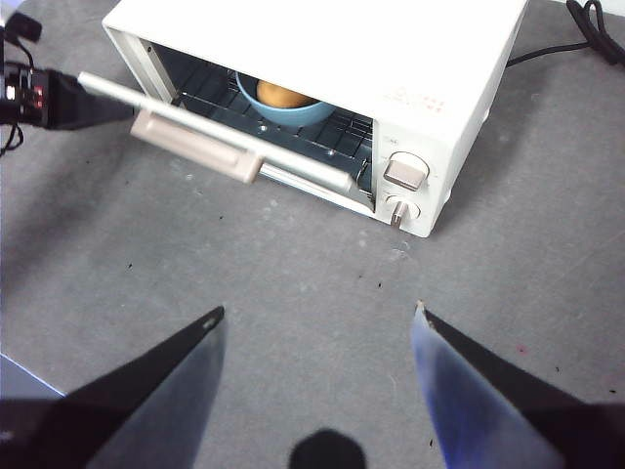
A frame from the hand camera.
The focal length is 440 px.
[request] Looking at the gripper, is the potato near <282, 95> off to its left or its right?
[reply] left
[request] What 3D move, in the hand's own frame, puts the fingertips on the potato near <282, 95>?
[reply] 0.033m to the left, then 0.044m up, then 0.306m forward
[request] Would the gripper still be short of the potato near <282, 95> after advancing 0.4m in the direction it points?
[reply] No
